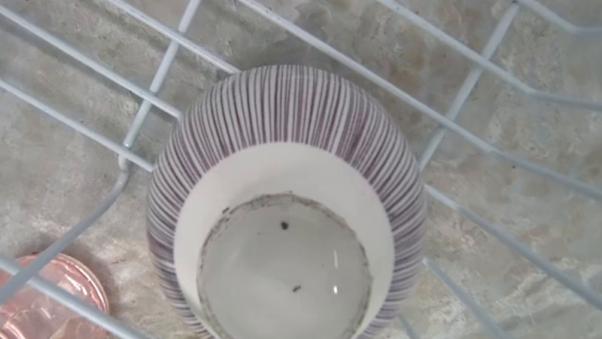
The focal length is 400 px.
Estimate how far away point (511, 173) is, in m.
0.188
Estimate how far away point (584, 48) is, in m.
0.177
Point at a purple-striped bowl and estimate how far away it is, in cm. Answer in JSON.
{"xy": [283, 207], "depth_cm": 10.8}
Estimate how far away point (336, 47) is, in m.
0.183
